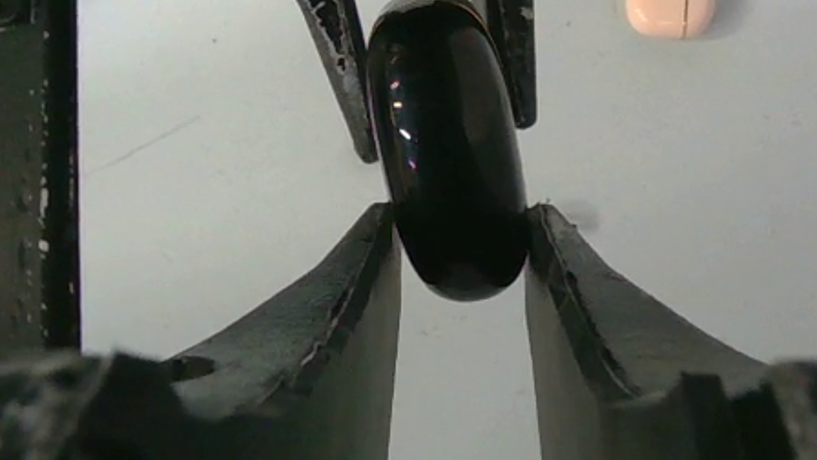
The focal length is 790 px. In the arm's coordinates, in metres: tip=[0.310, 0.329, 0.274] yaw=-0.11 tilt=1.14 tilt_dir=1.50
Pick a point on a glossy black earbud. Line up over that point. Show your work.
Glossy black earbud: at (436, 94)
Where the gripper would land: (465, 219)
Offset right in the image ≈ -0.001 m
Offset up in the image ≈ 0.016 m
Image right, in the arm's axes = (cos(yaw), sin(yaw)) = (cos(-0.11), sin(-0.11)) = (0.994, -0.110)
Image up, in the arm's axes = (-sin(yaw), cos(yaw)) = (0.110, 0.994)
Move = offset right × image right + offset up × image up = -0.001 × (0.994, -0.110) + 0.016 × (0.110, 0.994) = (0.001, 0.016) m
New position = tip + move = (0.310, 0.329) + (0.001, 0.016) = (0.311, 0.345) m
Length of the move = √(0.001² + 0.016²) = 0.016 m
Lined up to begin with (within 0.02 m)? 0.016 < 0.02, so yes
